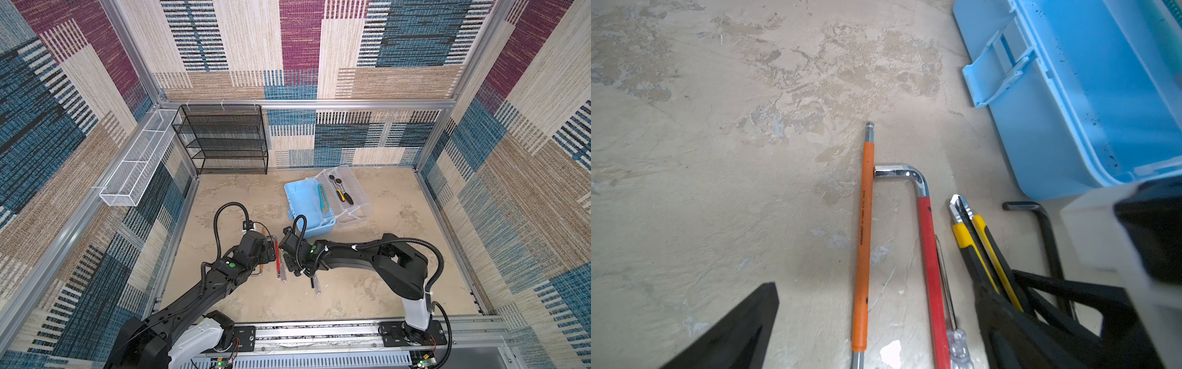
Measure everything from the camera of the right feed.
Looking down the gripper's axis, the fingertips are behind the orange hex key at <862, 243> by 6.9 centimetres.
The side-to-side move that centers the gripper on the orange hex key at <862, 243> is 0.8 centimetres to the left.
